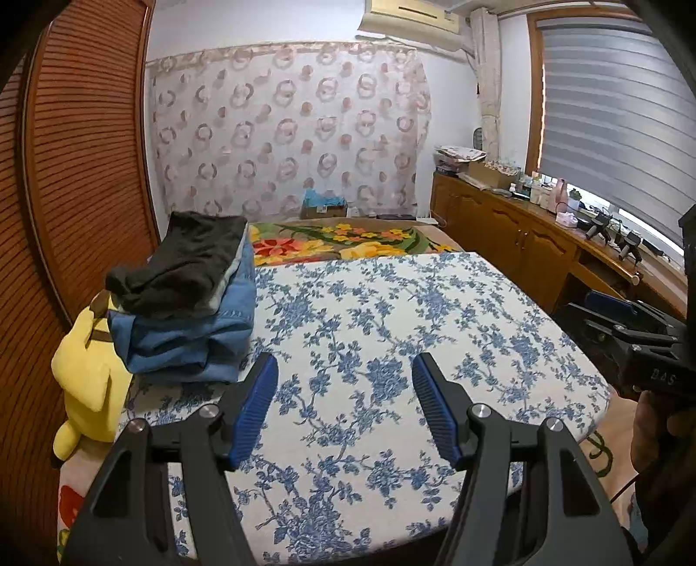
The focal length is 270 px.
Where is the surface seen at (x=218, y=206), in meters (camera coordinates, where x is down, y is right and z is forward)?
(-0.675, -1.040, 1.930)

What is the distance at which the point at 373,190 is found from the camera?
7.014ft

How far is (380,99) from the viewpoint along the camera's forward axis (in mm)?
1727

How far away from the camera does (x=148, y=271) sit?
0.828ft

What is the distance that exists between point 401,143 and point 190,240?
2062mm

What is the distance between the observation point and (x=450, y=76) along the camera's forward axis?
1677mm

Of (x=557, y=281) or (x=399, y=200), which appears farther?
(x=399, y=200)

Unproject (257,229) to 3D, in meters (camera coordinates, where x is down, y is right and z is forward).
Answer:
(-0.332, -0.492, 1.406)

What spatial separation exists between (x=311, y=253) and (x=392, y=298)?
0.816 metres

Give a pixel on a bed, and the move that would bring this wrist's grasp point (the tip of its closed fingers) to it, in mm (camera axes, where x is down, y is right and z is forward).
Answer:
(391,314), offset (3, 70, 272)

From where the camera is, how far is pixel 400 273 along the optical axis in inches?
19.97

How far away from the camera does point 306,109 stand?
1.693 m

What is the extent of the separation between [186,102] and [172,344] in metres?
2.144

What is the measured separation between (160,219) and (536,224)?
9.007 ft

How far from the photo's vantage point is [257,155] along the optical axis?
1804mm

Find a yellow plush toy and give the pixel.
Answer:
(87, 370)

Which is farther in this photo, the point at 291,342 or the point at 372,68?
the point at 372,68

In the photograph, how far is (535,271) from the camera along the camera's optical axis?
1250 mm

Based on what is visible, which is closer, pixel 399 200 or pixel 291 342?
pixel 291 342
